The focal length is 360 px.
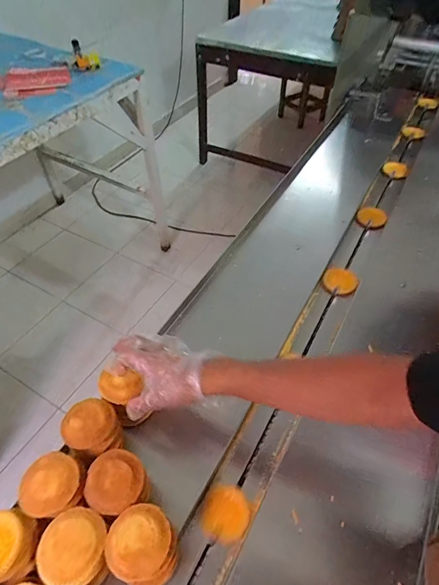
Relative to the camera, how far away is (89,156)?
206.4 centimetres

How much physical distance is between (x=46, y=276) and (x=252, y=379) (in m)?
1.715

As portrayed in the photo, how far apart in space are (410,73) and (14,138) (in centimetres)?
148.4

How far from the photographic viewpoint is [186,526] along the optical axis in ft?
1.657

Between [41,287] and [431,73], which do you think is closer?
[431,73]

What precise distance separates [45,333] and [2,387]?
0.901 feet

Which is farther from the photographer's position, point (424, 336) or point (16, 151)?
point (16, 151)

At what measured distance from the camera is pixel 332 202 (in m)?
1.000

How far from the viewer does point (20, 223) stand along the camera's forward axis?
78.67 inches

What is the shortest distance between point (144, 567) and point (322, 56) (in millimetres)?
1901

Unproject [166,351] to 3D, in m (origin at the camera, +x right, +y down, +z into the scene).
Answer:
(-0.073, 0.081, 0.505)

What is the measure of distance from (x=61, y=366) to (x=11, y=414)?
0.804ft

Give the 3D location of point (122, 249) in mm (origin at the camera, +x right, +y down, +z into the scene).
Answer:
(-524, -231, 1977)

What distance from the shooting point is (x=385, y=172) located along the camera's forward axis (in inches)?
41.81

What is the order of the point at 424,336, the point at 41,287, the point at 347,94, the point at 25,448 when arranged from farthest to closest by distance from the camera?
the point at 41,287 > the point at 25,448 > the point at 347,94 > the point at 424,336

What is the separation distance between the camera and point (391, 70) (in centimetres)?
141.3

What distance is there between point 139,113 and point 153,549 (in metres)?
1.388

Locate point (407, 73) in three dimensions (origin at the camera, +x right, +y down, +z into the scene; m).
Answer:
(0.745, -0.867, 1.451)

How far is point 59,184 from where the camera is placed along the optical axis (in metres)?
2.070

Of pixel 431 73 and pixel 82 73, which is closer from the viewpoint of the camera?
pixel 82 73

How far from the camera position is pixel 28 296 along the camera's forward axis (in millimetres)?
1788

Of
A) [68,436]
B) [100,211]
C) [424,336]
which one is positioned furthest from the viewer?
[100,211]

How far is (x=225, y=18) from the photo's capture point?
2387 mm
